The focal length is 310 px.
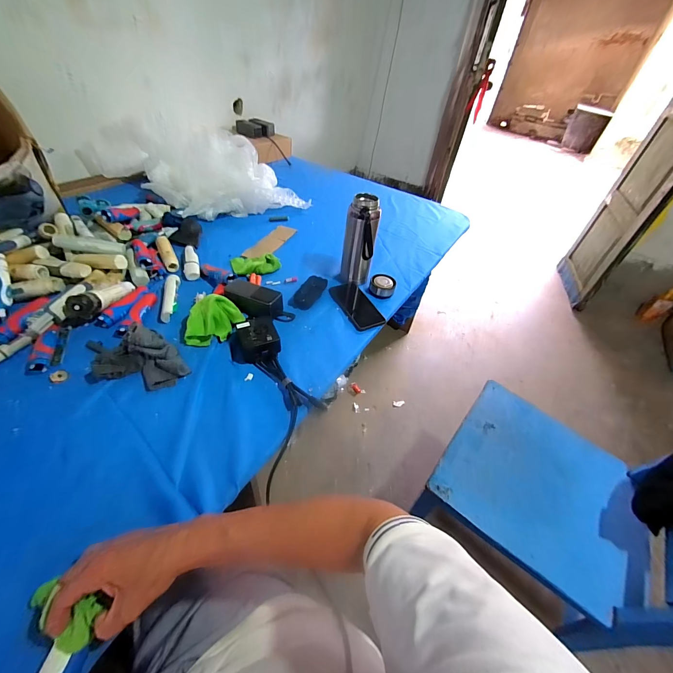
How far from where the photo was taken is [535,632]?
197 millimetres

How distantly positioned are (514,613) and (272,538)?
236 millimetres

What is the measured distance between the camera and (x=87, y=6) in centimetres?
86.7

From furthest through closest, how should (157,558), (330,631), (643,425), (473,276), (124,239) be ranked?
(473,276) > (643,425) > (124,239) > (330,631) > (157,558)

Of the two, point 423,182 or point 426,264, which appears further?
point 423,182

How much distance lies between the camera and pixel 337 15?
1572 mm

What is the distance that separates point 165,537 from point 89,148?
1.27 meters

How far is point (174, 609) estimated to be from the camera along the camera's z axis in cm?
43.3

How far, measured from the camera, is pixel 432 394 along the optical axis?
4.464ft

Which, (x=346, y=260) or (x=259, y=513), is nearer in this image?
(x=259, y=513)

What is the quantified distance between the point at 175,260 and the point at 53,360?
0.33 metres

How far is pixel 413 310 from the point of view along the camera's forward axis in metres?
1.49

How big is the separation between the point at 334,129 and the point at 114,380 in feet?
6.78

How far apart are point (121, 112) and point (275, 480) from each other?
1.35 metres

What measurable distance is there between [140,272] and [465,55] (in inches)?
83.77

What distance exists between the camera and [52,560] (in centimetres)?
38.8

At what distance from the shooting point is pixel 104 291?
2.050 feet

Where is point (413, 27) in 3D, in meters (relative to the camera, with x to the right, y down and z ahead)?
(0.421, -1.694, 1.662)

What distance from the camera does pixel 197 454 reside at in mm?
484

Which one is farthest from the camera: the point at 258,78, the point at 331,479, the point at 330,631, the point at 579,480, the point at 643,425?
the point at 258,78

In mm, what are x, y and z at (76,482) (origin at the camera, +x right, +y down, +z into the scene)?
(-372, 208, 445)

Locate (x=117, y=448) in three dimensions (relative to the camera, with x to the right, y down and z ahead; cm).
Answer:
(-33.8, 17.2, 47.9)

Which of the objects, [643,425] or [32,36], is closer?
[32,36]
